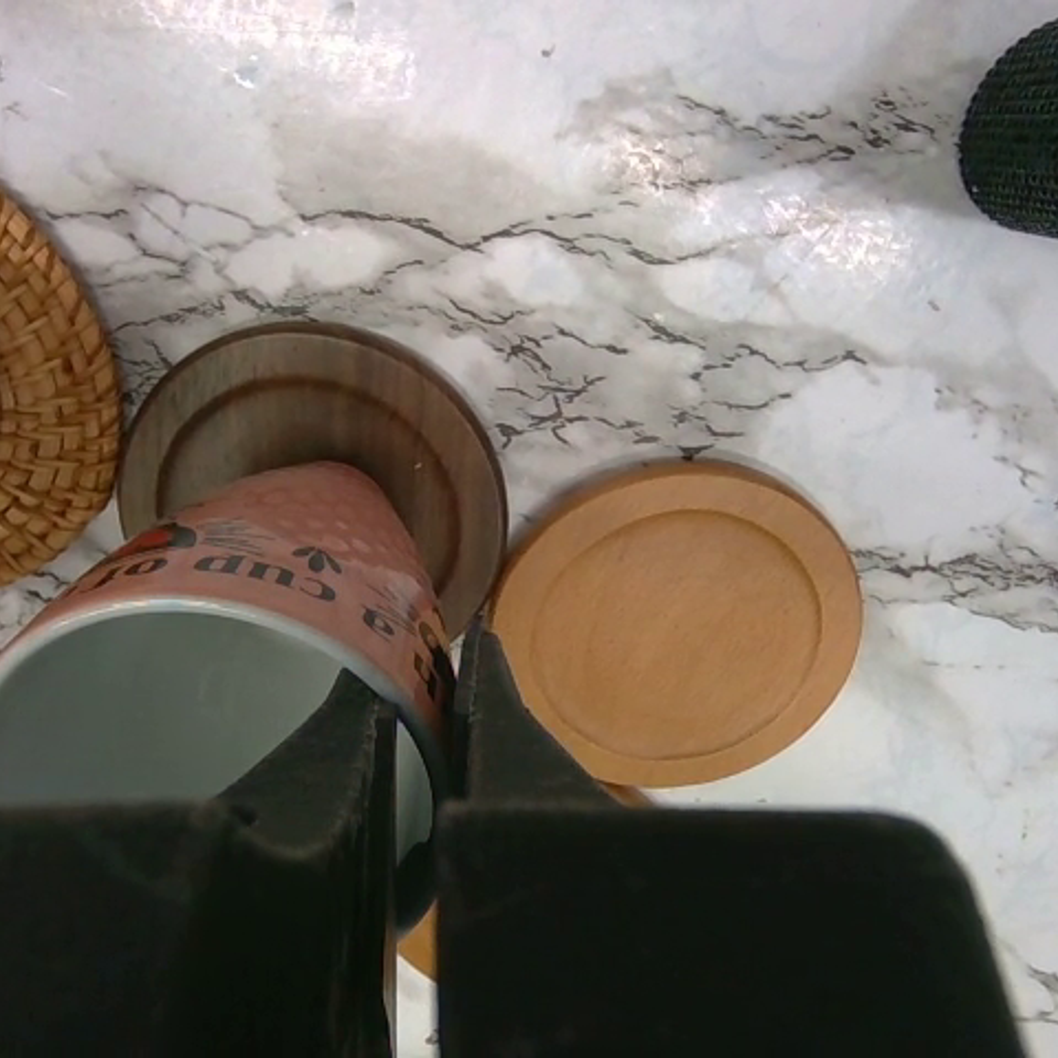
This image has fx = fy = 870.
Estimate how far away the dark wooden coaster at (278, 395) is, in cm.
19.2
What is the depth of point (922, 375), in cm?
18.9
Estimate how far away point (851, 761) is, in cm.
23.3
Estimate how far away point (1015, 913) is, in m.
0.255
